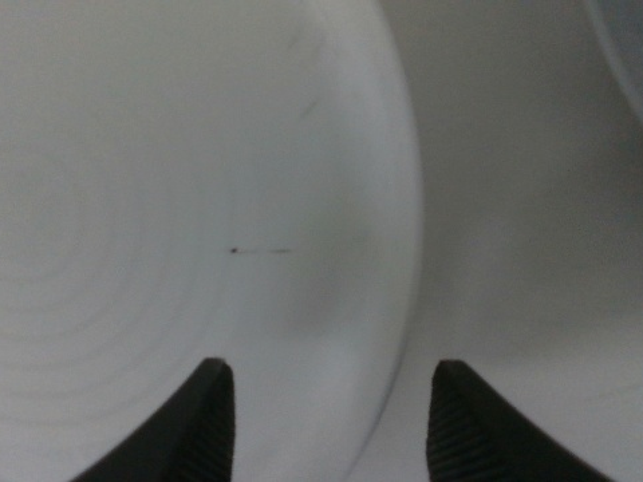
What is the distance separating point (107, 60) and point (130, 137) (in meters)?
0.019

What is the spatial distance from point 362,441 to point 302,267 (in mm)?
45

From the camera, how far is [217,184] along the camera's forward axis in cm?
14.7

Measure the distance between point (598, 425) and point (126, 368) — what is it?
0.375 feet

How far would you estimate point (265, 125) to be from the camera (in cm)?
14.4

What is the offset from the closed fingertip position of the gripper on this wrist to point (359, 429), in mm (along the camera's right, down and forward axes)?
(7, 14, 29)

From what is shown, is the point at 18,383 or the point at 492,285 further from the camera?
the point at 18,383

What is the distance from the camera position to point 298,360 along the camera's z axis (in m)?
0.149

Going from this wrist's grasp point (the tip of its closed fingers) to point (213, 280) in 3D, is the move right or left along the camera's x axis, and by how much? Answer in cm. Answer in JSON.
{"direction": "left", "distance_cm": 2.9}

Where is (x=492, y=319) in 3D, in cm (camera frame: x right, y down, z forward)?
(3.9, 1.8, 14.0)

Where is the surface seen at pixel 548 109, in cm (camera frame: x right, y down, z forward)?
(4.9, -2.9, 13.4)

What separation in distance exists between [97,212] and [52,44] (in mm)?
43

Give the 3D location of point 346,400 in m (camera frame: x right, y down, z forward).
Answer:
(0.006, 0.039, 0.148)

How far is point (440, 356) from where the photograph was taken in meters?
0.143

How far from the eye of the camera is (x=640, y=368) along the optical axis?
13.6 centimetres

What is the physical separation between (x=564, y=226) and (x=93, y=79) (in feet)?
0.385

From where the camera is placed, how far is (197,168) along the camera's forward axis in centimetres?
14.8

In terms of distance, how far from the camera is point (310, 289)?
146 millimetres

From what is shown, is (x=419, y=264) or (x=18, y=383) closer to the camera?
(x=419, y=264)

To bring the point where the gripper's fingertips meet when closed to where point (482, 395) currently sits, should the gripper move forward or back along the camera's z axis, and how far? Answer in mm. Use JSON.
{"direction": "back", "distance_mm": 19}

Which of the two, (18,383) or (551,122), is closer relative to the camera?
(551,122)

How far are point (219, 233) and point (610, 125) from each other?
0.091 meters

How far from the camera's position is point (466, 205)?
0.139 meters

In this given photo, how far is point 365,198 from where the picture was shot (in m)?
0.142

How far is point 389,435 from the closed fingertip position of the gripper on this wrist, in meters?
0.035
